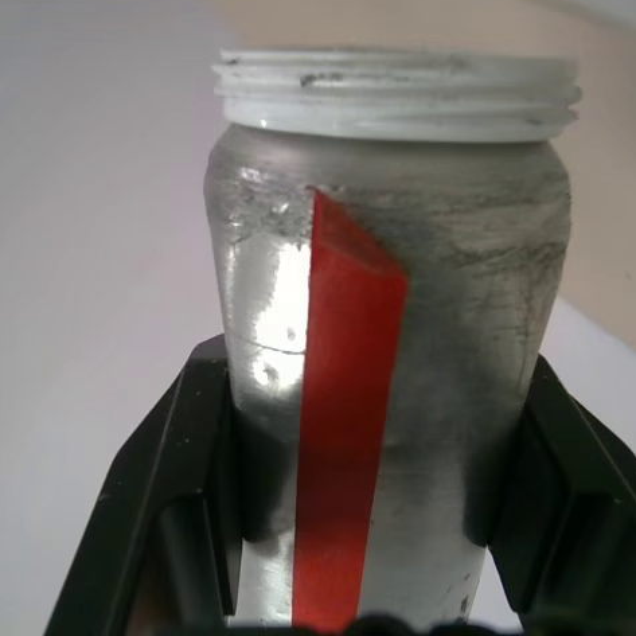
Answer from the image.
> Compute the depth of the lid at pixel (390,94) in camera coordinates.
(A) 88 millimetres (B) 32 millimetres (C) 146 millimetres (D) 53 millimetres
D
